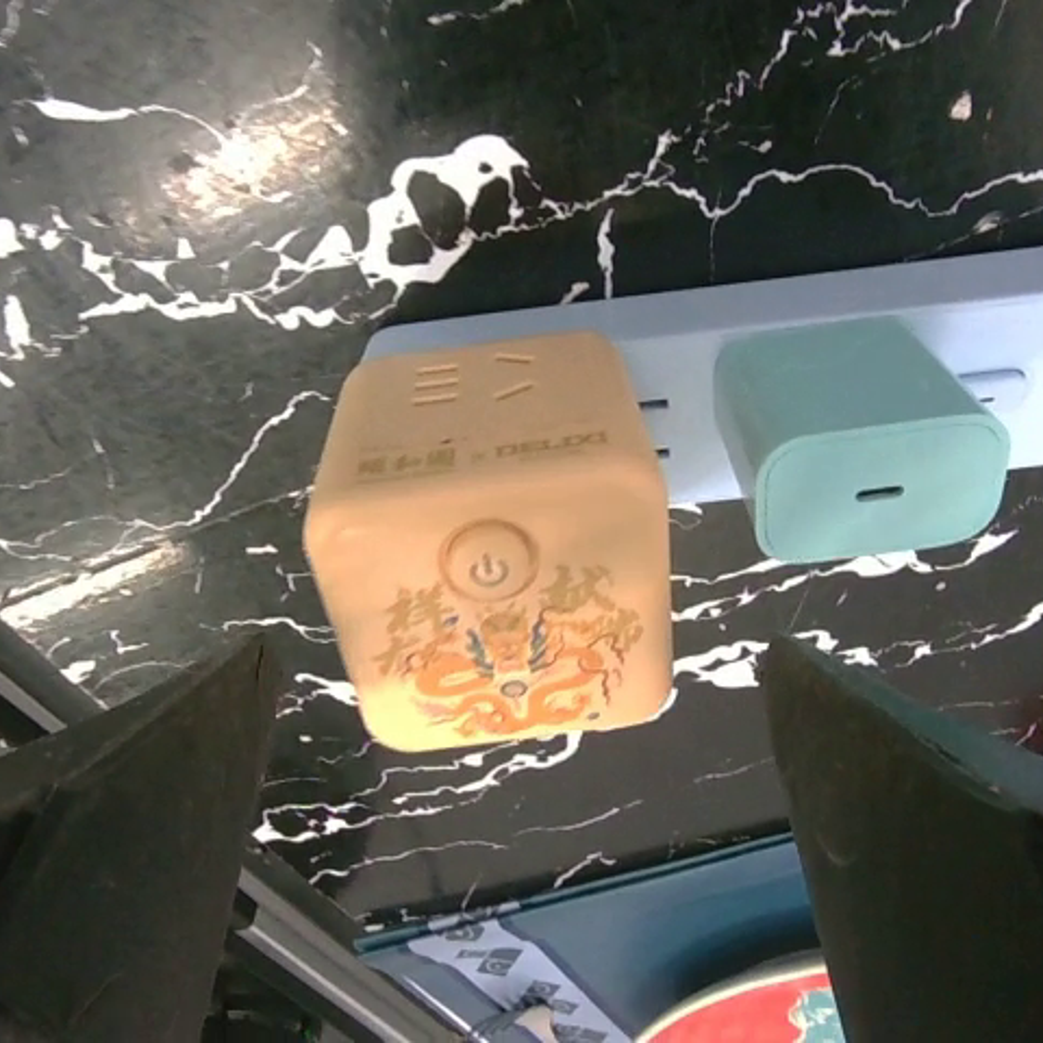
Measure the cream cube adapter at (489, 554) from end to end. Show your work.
Actual span ≈ 7.3 cm
Opposite edges: (466, 348), (511, 737)
Span in the image = sqrt((511 - 466)^2 + (737 - 348)^2) = 392 px
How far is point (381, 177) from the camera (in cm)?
18.0
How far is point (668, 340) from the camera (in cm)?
17.4
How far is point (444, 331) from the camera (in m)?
0.19
